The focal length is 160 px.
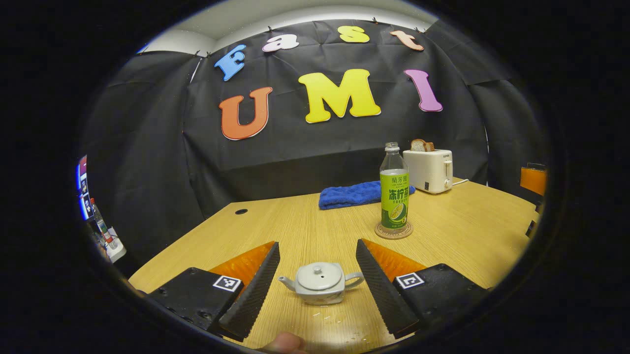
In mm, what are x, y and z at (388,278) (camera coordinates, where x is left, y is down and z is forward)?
(-47, 69, 71)

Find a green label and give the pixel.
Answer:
(393, 189)

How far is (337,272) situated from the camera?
133 mm

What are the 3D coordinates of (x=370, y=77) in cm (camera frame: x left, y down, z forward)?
(-26.7, -53.7, 54.3)

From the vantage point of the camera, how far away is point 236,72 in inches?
23.72

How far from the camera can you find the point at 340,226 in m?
0.36

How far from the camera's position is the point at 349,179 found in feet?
2.07

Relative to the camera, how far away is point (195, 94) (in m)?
0.59

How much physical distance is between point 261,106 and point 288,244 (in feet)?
2.14

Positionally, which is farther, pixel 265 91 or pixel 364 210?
pixel 265 91

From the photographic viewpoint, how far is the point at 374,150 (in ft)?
1.95

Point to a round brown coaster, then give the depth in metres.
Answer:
[393, 230], 0.269 metres

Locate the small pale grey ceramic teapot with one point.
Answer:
(321, 283)

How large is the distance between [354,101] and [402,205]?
54.1cm

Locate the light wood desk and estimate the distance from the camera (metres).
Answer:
(305, 230), 0.365 metres

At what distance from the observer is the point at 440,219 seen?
27.4cm

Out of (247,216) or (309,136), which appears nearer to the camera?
(247,216)

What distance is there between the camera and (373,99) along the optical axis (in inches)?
22.06

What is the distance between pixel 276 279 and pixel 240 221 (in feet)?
1.05

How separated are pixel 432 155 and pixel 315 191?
47.5 centimetres
